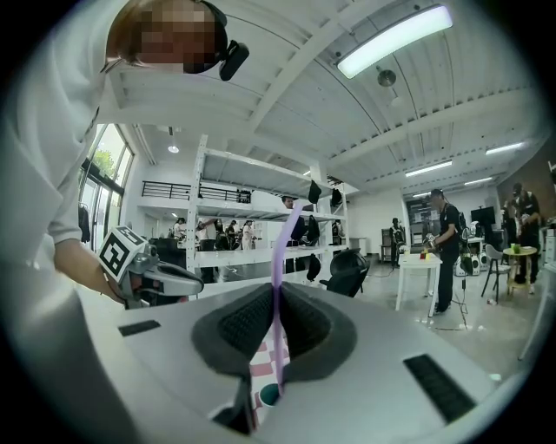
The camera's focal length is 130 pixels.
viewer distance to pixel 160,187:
4859 mm.
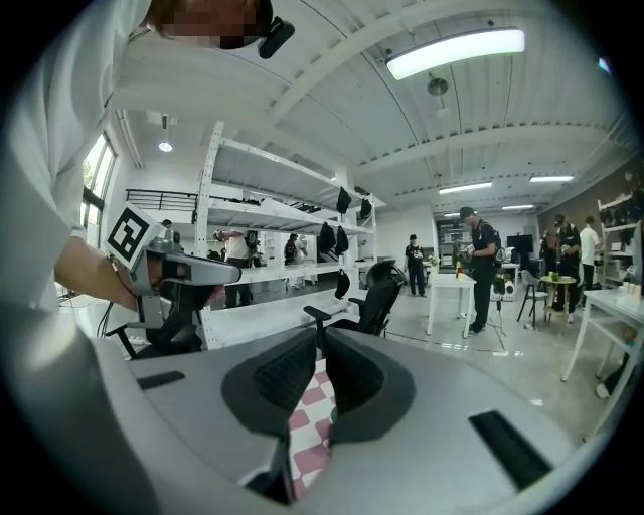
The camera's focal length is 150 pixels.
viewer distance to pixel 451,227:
3836 mm.
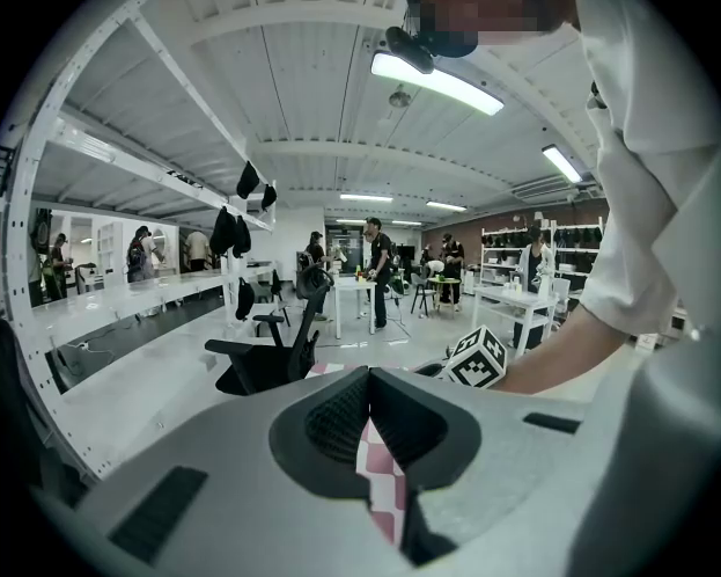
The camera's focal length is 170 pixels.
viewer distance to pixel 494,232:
3779 mm.
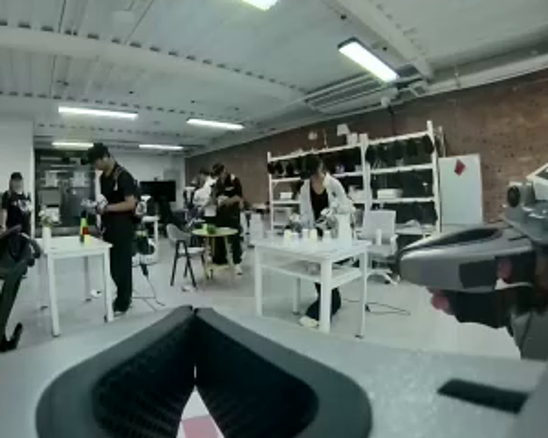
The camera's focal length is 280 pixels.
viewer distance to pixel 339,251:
1984 mm.
